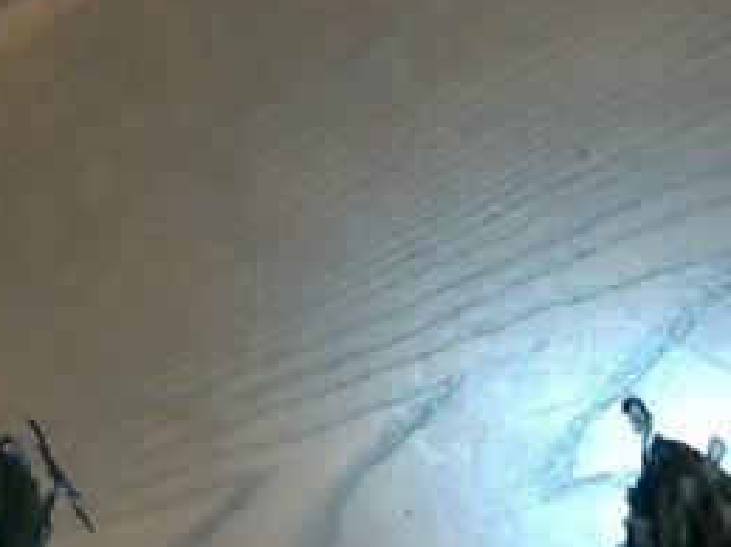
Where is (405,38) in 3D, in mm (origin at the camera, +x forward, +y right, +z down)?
(290, 13, -76)

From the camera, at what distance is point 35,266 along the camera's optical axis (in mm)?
340

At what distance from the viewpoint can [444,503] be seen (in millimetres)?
332

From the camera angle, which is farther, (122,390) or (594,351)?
(122,390)

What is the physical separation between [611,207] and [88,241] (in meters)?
0.184

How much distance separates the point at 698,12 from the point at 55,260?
0.236 metres

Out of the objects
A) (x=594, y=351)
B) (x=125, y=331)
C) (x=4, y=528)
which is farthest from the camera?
(x=125, y=331)

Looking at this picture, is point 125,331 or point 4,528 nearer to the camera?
point 4,528

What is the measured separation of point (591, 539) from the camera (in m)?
0.324

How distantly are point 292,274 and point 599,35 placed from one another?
0.128 meters

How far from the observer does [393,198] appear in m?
0.305

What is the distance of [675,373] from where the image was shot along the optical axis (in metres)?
0.302

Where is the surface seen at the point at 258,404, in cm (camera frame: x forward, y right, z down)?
(33.6, -3.9, 4.7)

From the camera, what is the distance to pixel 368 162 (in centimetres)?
30.3

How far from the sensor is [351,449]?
334 millimetres

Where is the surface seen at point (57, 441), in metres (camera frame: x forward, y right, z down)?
(0.359, -0.121, 0.066)

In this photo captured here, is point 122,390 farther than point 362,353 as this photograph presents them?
Yes

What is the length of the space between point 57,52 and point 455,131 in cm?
14.3

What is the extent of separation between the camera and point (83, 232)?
33.2cm

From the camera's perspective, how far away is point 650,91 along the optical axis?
0.279 m

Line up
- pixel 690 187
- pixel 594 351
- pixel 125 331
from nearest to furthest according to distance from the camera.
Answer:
1. pixel 690 187
2. pixel 594 351
3. pixel 125 331

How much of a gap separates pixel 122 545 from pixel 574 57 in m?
0.252

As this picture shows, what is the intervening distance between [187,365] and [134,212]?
59 millimetres
